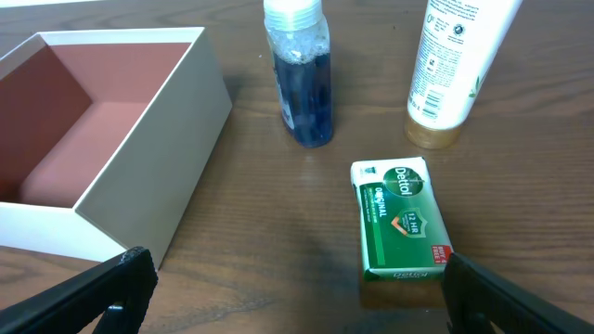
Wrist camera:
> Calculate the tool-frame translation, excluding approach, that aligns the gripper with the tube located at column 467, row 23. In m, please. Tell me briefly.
0.104 metres right and 0.074 metres up, then it's aligned.
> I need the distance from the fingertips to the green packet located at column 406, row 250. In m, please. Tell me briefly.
0.107 metres in a straight line.
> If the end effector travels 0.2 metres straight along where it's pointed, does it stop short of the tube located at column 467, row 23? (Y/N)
N.
